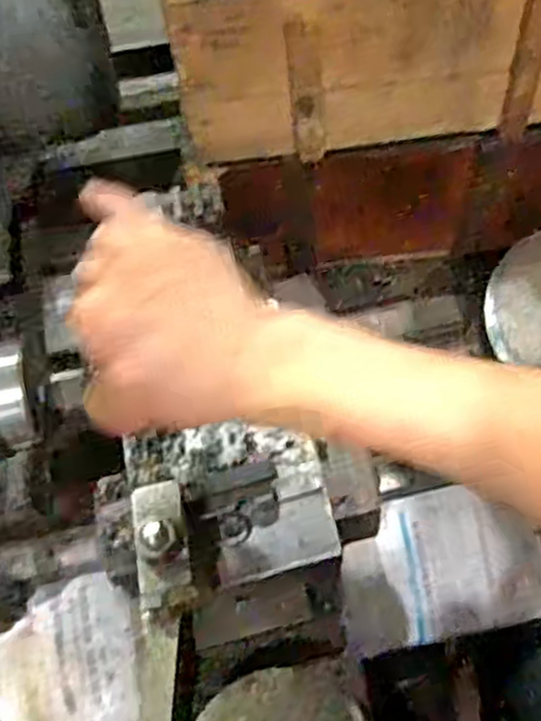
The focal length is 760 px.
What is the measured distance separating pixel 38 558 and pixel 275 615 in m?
0.170

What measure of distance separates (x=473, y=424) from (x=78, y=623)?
1.339ft

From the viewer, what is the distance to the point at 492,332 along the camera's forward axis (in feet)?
1.840

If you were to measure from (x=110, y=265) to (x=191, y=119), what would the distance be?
0.289 m

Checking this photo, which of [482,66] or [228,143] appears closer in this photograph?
[482,66]

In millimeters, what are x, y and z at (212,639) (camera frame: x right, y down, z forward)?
(-33, 162, 465)

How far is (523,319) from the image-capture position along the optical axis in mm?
563

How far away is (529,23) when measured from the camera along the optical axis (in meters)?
0.521

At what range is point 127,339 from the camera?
0.336m

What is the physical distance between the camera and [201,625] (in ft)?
1.526

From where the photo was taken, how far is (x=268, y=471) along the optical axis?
0.460 metres

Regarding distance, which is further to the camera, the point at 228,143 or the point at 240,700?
the point at 228,143

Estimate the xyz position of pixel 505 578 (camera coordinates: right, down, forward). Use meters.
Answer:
(0.184, 0.170, 0.600)

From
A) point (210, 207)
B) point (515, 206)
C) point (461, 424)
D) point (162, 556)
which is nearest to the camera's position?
point (461, 424)

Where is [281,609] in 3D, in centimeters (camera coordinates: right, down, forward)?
(0.7, 14.7, 46.8)

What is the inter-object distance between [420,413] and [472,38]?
346mm

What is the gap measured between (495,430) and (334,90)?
1.134ft

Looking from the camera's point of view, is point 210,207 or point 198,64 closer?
point 198,64

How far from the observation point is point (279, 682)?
1.410 ft

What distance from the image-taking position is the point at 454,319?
0.594 m

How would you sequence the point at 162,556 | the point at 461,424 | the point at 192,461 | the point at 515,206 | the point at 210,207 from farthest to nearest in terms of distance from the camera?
the point at 515,206 → the point at 210,207 → the point at 192,461 → the point at 162,556 → the point at 461,424

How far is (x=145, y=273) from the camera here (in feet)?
1.116

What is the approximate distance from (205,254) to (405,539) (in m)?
0.344
